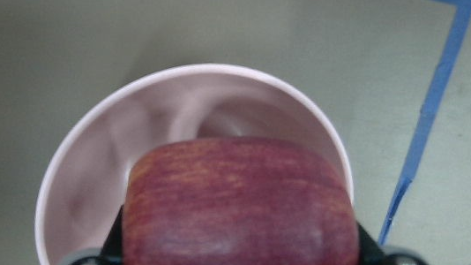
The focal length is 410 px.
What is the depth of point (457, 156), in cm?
23.9
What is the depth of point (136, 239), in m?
0.11
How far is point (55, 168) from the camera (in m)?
0.15
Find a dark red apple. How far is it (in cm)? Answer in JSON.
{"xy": [241, 231], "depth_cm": 10.7}
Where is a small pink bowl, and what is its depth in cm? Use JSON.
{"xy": [190, 102], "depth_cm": 18.9}
